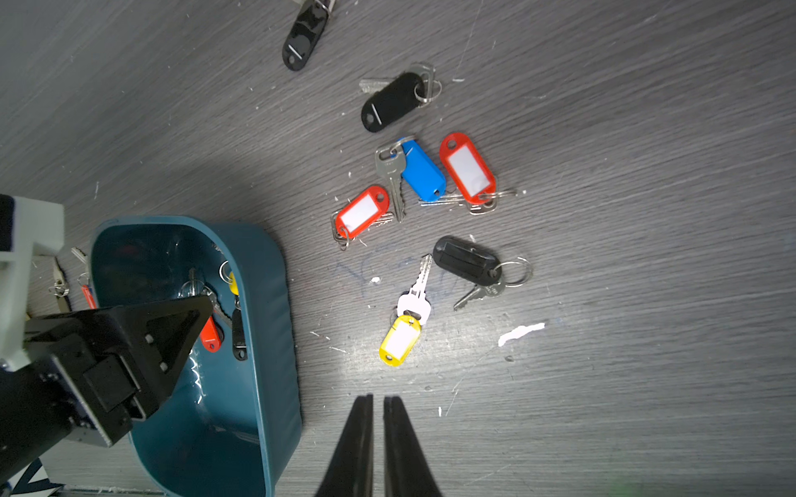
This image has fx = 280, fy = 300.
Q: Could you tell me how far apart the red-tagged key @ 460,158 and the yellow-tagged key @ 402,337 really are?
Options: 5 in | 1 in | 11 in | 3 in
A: 5 in
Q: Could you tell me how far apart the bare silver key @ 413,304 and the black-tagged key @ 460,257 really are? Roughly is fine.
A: 2 in
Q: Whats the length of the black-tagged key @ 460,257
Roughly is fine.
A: 2 in
